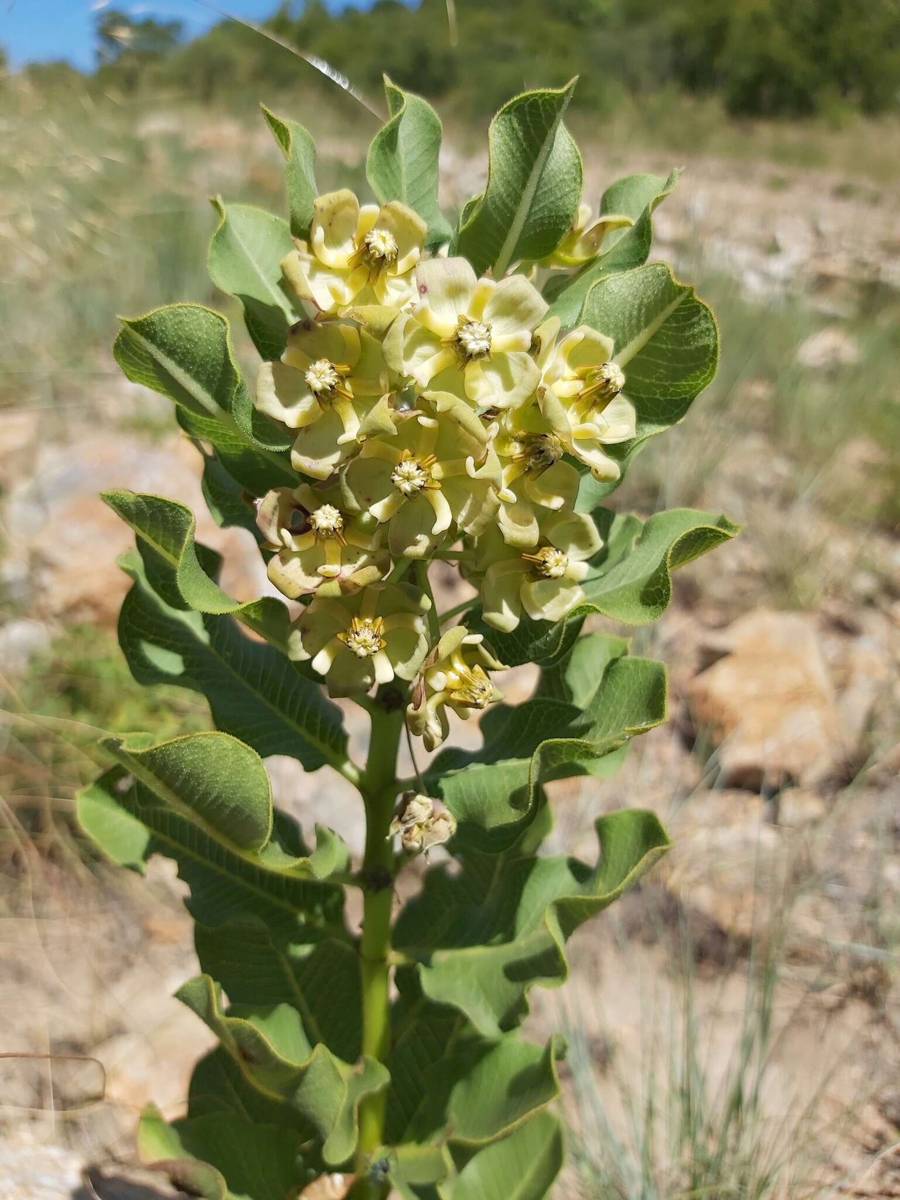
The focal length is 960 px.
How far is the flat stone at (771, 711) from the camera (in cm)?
58.5
